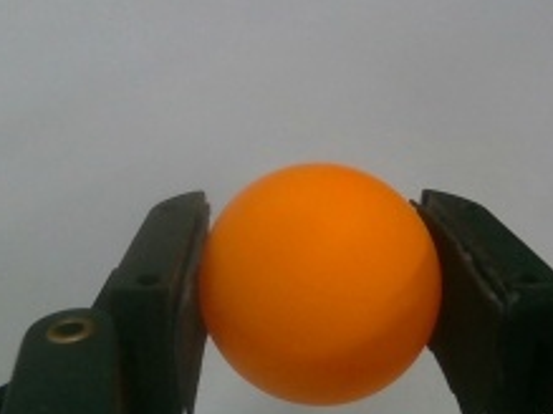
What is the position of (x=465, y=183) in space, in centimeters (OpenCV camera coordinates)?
(10.0, -1.3, 29.3)

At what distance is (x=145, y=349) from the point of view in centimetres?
7.0

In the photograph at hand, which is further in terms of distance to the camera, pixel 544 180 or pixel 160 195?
pixel 544 180

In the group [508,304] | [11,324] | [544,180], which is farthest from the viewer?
[544,180]

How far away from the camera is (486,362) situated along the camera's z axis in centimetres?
7.1

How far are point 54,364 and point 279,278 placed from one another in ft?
0.091

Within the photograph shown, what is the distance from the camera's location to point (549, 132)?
0.342m

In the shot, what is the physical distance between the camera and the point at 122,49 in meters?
0.277

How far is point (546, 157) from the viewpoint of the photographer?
0.326 meters

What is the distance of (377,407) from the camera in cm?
20.5

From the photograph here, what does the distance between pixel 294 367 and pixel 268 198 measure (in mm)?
23

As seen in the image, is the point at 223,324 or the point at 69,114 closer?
the point at 223,324

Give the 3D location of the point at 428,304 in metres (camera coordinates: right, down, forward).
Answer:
(0.021, 0.013, 0.076)

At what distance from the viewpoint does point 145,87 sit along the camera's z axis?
0.876 ft

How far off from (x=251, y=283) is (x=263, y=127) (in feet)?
0.685

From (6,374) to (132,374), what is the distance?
0.129 meters

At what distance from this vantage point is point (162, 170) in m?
0.241
